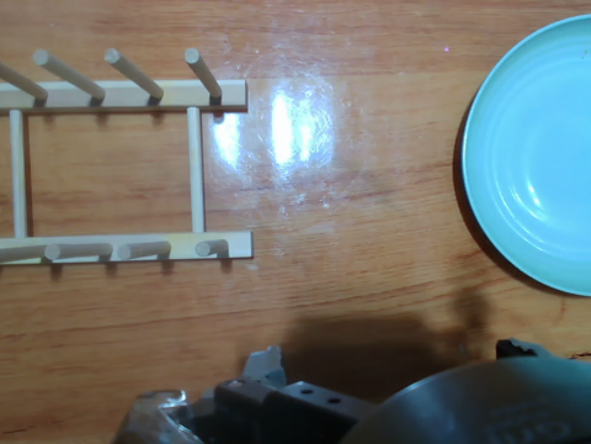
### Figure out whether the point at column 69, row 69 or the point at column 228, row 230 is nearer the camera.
the point at column 69, row 69

